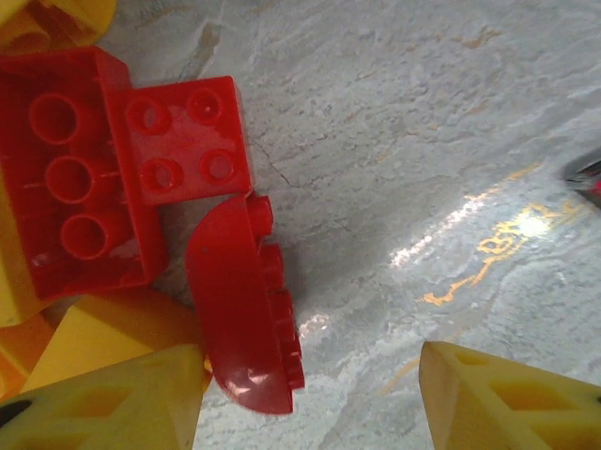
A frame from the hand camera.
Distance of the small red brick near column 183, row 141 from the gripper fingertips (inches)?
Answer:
2.7 in
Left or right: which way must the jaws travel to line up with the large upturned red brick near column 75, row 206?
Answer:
left
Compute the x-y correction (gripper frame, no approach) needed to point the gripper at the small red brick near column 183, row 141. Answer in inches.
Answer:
1.4 in to the left / 1.9 in up
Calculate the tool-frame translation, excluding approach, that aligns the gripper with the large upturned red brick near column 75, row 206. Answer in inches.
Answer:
2.7 in to the left / 1.2 in up
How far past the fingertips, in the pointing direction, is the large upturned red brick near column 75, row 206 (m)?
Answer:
0.028 m
